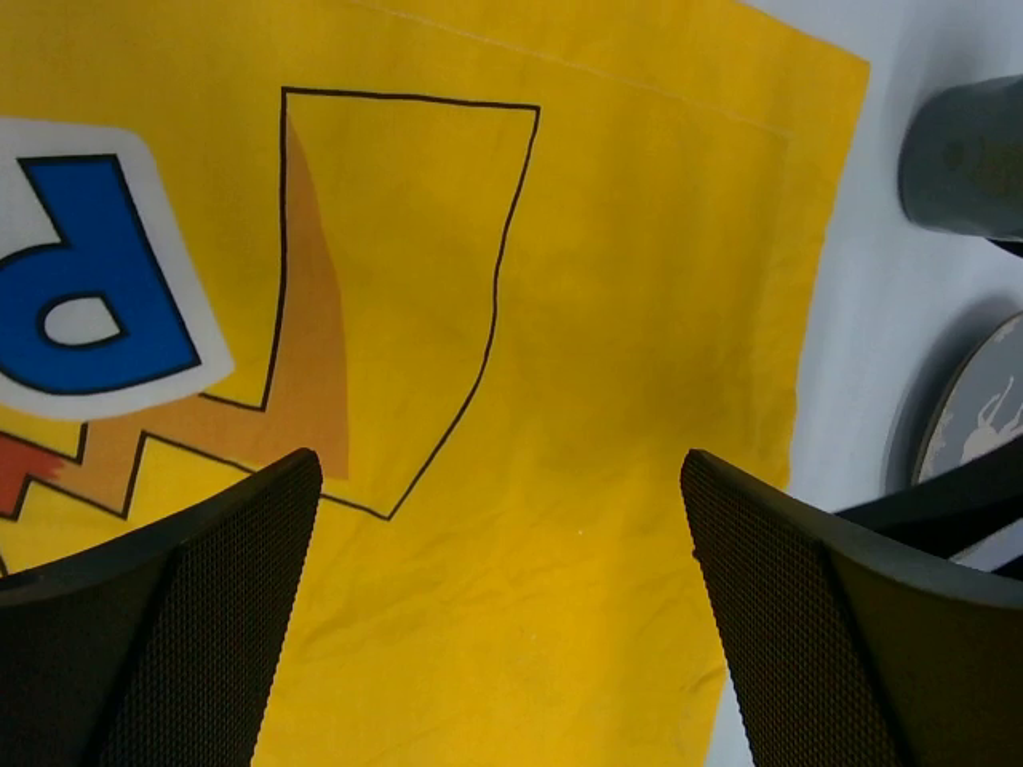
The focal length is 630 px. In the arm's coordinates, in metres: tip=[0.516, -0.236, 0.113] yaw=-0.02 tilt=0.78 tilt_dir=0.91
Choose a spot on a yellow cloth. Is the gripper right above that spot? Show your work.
Yellow cloth: pixel (520, 622)
Spot straight below the gripper: (371, 378)
Error right in the image ~ 0.066 m
Error up in the image ~ -0.129 m
Image right, in the arm's axes = (cos(yaw), sin(yaw)) = (cos(-0.02), sin(-0.02)) = (1.000, -0.020)
Image up, in the arm's axes = (-sin(yaw), cos(yaw)) = (0.020, 1.000)
Move = error right * image right + error up * image up = 0.066 * (1.000, -0.020) + (-0.129) * (0.020, 1.000) = (0.063, -0.130) m
New position = tip + move = (0.516, -0.236) + (0.063, -0.130) = (0.579, -0.366) m
Length of the move = sqrt(0.063**2 + (-0.130)**2) = 0.144 m
Lined up (within 0.02 m)? 0.144 >= 0.02, so no
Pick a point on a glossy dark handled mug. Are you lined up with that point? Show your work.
Glossy dark handled mug: pixel (961, 160)
Spot straight below the gripper: (371, 378)
Error right in the image ~ 0.318 m
Error up in the image ~ 0.084 m
Image right, in the arm's axes = (cos(yaw), sin(yaw)) = (cos(-0.02), sin(-0.02)) = (1.000, -0.020)
Image up, in the arm's axes = (-sin(yaw), cos(yaw)) = (0.020, 1.000)
Move = error right * image right + error up * image up = 0.318 * (1.000, -0.020) + 0.084 * (0.020, 1.000) = (0.320, 0.078) m
New position = tip + move = (0.516, -0.236) + (0.320, 0.078) = (0.836, -0.158) m
Length of the move = sqrt(0.320**2 + 0.078**2) = 0.329 m
Lined up (within 0.02 m)? 0.329 >= 0.02, so no
